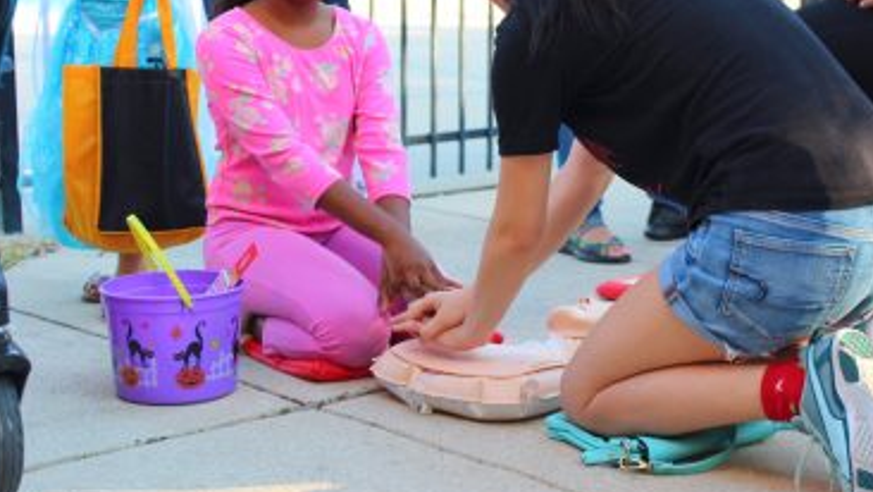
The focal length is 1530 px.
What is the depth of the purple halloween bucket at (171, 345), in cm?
332.6
